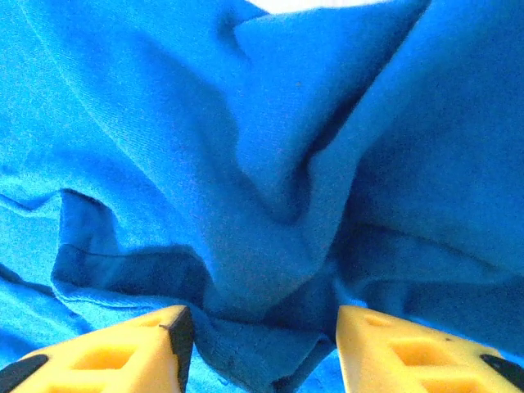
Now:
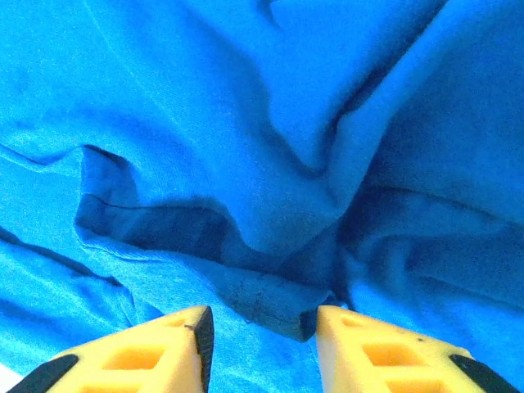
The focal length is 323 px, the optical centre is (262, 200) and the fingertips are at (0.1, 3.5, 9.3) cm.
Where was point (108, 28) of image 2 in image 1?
[68, 72]
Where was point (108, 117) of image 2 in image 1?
[83, 160]
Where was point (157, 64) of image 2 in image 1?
[116, 108]
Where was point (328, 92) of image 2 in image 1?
[289, 135]
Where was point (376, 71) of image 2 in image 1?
[343, 106]
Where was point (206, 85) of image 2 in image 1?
[166, 130]
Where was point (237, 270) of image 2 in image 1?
[217, 320]
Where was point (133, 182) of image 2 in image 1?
[111, 228]
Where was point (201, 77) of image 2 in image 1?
[161, 121]
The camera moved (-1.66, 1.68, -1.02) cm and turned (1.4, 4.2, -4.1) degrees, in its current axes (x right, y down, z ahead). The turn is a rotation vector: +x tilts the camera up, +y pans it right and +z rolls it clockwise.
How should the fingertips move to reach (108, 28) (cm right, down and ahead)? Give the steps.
Same point in image 1: (68, 72)
Lens distortion: small
Without the rotation = (68, 72) rotated by (-1.4, -4.2, 4.1) degrees = (46, 60)
Disparity in x = 46 - 108 = -62 px
Pixels from centre = 46 - 262 = -216 px
Depth = (focal length * move right - pixels from centre * move ahead) / disparity = (323 * (-1.66) - (-216) * (-1.02)) / (-62) = (-536.18 - 220.32) / (-62) = -756.5 / (-62) = 12.2 cm
Right of the camera = (x - centre x) * depth / focal length = (108 - 262) * 12.2 / 323 = -5.8 cm
Down from the camera = (y - centre y) * depth / focal length = (28 - 200) * 12.2 / 323 = -6.5 cm
Offset = (right, down, depth) - fingertips = (-5.8, -6.5, 12.2) - (0.1, 3.5, 9.3) = (-5.9, -10.0, 2.9) cm
If I closed now, would that point be between the fingertips? no
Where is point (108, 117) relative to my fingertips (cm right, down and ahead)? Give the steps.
Same point in image 1: (83, 160)
Lens distortion: small
Without the rotation = (83, 160) rotated by (-1.4, -4.2, 4.1) degrees = (55, 152)
Disparity in x = 55 - 108 = -53 px
Pixels from centre = 55 - 262 = -207 px
Depth = (focal length * move right - pixels from centre * move ahead) / disparity = (323 * (-1.66) - (-207) * (-1.02)) / (-53) = (-536.18 - 211.14) / (-53) = -747.32 / (-53) = 14.1 cm
Right of the camera = (x - centre x) * depth / focal length = (108 - 262) * 14.1 / 323 = -6.7 cm
Down from the camera = (y - centre y) * depth / focal length = (117 - 200) * 14.1 / 323 = -3.6 cm
Offset = (right, down, depth) - fingertips = (-6.7, -3.6, 14.1) - (0.1, 3.5, 9.3) = (-6.8, -7.1, 4.8) cm
If I closed now, would that point be between the fingertips? no
